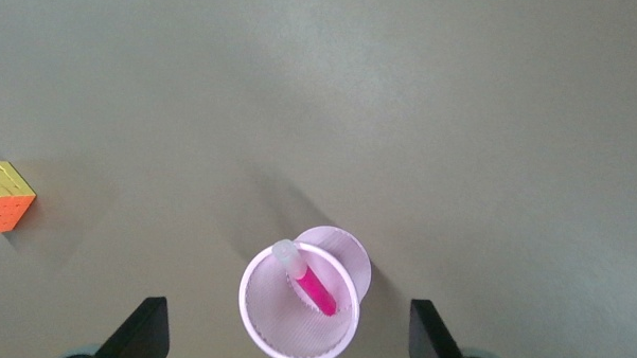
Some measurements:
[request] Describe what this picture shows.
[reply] A pale pink cup holding a bright pink, marker-like object stands on a plain surface, with a yellow and orange block at the left edge and two dark gripper fingers at the bottom.
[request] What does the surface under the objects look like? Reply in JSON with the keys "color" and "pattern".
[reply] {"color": "grey", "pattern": "plain"}
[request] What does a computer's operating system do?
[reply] It manages the computer's hardware and lets other programs run on it.
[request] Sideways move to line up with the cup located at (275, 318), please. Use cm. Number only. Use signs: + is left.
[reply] 2.2
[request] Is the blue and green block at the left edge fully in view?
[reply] No, and it's yellow and orange.
